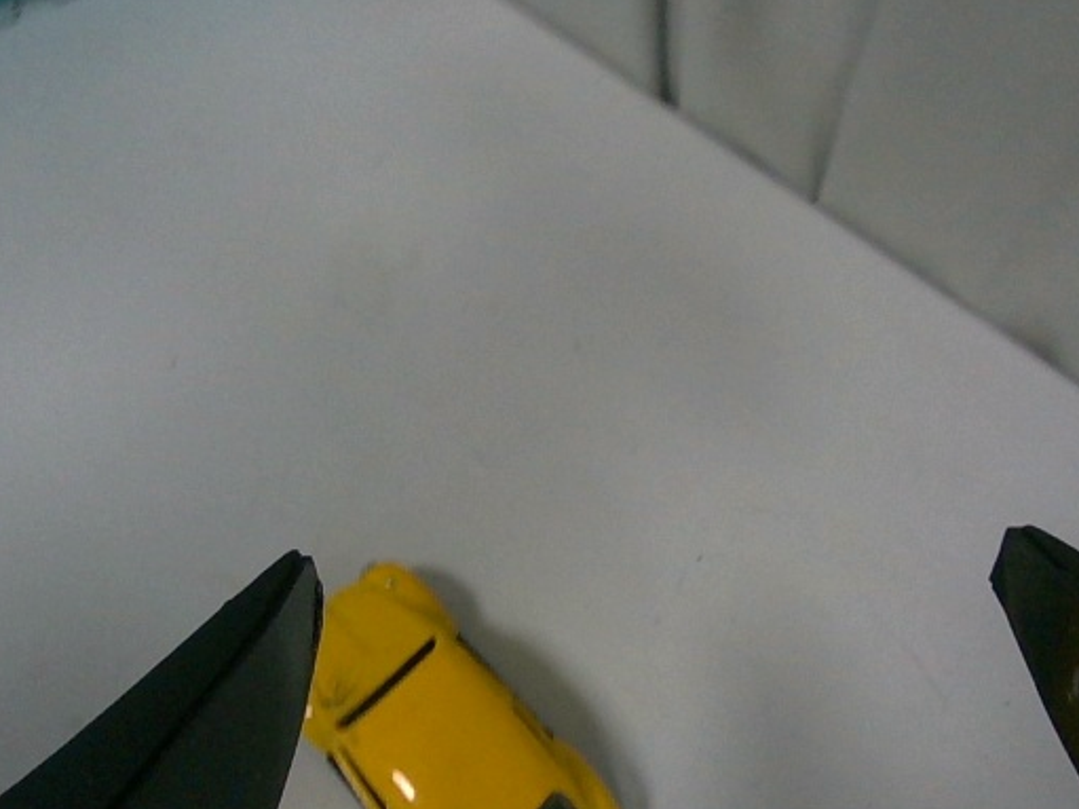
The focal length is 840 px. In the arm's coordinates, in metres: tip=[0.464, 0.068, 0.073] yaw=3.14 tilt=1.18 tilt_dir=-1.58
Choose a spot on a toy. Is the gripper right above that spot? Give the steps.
Toy: pixel (459, 740)
Where the gripper would land: (567, 774)
Offset right in the picture ≈ -0.025 m
Offset up in the picture ≈ 0.005 m
Picture right, in the arm's axes = (cos(yaw), sin(yaw)) = (cos(3.14), sin(3.14)) = (-1.000, 0.002)
Picture up, in the arm's axes = (-sin(yaw), cos(yaw)) = (-0.002, -1.000)
Move = offset right * picture right + offset up * picture up = -0.025 * (-1.000, 0.002) + 0.005 * (-0.002, -1.000) = (0.025, -0.005) m
New position = tip + move = (0.464, 0.068) + (0.025, -0.005) = (0.489, 0.063) m
Distance to move = sqrt(0.025^2 + (-0.005)^2) = 0.025 m
Lined up (within 0.02 m)? 0.025 >= 0.02, so no
